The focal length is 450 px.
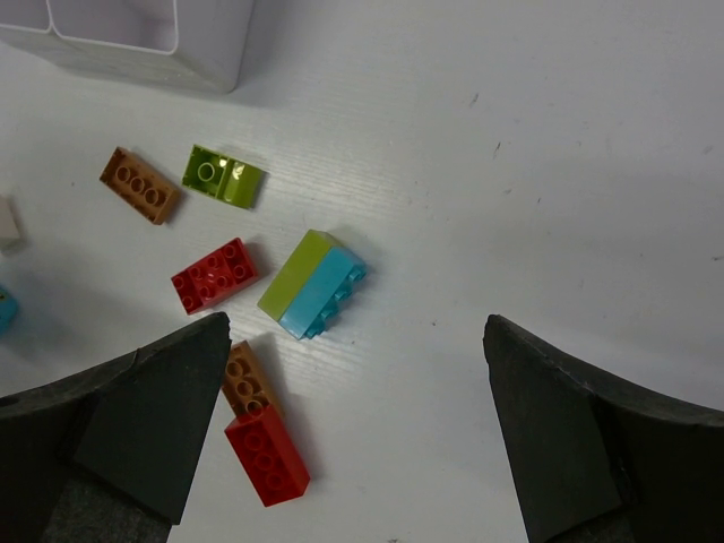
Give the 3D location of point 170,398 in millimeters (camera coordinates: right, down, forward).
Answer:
(-49, 32, 108)

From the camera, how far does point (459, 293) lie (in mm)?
297

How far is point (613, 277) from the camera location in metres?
0.275

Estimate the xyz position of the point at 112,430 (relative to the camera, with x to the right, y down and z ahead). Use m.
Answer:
(-0.050, 0.031, 0.084)

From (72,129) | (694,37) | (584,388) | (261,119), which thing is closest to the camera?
(584,388)

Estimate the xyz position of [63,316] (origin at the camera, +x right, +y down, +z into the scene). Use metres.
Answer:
(-0.262, 0.040, 0.375)

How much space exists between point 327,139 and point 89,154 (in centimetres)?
20.9

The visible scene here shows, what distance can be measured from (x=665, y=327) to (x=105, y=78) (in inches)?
17.79

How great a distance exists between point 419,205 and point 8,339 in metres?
0.380

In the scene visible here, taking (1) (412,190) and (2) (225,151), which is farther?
(2) (225,151)

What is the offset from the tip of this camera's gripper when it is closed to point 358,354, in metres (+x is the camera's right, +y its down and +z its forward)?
(-0.004, 0.042, 0.166)

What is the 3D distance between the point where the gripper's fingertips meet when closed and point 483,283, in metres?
0.165

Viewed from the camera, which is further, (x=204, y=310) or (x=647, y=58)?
(x=204, y=310)

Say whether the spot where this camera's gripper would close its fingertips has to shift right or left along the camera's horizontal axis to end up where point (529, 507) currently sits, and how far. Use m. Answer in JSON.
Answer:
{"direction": "right", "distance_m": 0.044}

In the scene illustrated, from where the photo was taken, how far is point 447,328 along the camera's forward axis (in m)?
0.300

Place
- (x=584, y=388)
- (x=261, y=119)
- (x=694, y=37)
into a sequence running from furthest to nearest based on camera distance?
(x=261, y=119) → (x=694, y=37) → (x=584, y=388)

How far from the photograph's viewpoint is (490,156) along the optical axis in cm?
29.2

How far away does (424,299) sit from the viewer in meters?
0.303

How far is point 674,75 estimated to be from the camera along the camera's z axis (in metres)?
0.266

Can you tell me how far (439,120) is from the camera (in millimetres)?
299

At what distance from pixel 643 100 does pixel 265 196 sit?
257 millimetres

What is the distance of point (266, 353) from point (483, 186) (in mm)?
196

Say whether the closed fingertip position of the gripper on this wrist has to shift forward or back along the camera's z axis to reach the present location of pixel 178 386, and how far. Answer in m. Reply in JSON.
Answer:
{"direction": "back", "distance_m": 0.037}

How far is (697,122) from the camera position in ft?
0.863

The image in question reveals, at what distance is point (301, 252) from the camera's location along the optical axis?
0.957ft

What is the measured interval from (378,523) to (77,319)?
0.965 feet

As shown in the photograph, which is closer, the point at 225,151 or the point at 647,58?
the point at 647,58
